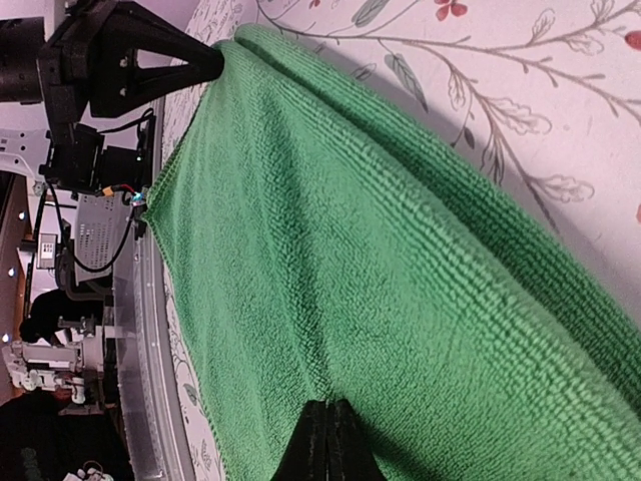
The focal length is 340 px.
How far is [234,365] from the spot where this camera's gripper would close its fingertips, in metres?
0.058

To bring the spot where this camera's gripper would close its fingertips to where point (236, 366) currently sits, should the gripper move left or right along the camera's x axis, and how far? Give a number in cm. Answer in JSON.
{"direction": "left", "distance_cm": 3.7}

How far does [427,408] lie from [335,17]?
149 millimetres

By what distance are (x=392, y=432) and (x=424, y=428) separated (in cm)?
1.0

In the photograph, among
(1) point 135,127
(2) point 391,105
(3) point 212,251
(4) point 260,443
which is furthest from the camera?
(1) point 135,127

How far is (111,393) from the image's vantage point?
0.839 meters

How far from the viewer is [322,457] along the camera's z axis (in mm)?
66

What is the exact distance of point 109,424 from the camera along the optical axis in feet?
2.790

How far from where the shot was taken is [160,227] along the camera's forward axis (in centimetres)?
23.9

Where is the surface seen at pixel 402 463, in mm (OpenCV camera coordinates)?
(21, 58, 73)

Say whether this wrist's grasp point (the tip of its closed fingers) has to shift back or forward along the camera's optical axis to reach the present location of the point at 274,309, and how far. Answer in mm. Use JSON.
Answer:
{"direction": "forward", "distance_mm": 23}

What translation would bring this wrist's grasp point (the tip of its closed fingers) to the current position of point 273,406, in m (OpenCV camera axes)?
(-0.019, 0.008, 0.019)

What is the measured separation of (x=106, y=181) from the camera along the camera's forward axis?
396mm

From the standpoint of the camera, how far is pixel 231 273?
0.143m

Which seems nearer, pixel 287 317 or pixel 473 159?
pixel 473 159

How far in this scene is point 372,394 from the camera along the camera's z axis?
83 millimetres

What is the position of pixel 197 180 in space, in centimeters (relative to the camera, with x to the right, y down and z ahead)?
(-7.3, -3.3, 18.9)

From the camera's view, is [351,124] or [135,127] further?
[135,127]

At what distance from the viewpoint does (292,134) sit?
0.380 ft

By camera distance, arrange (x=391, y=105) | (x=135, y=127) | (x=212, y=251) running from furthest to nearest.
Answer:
1. (x=135, y=127)
2. (x=212, y=251)
3. (x=391, y=105)

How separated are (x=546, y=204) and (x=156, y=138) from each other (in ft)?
1.499

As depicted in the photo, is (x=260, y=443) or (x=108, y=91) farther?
(x=108, y=91)

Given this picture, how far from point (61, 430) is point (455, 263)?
4.069 ft

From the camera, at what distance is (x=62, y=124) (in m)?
0.143

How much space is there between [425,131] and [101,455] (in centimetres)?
118.2

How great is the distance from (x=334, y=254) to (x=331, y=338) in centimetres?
2.5

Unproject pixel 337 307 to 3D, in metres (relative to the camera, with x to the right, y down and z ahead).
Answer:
(0.004, 0.020, 0.096)
